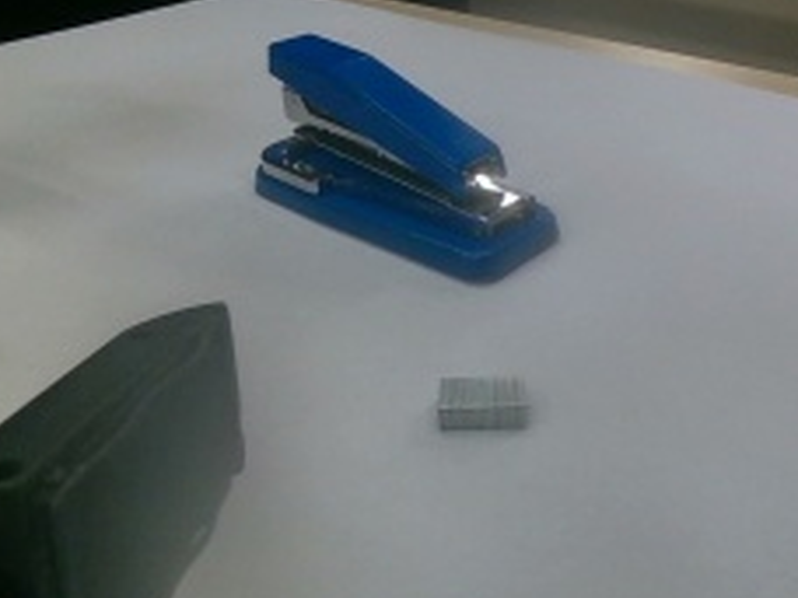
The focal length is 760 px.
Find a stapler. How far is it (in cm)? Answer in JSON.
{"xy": [386, 169], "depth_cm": 28.9}
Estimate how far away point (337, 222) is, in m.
0.29
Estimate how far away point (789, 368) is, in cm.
22.4
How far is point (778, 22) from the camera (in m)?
1.41
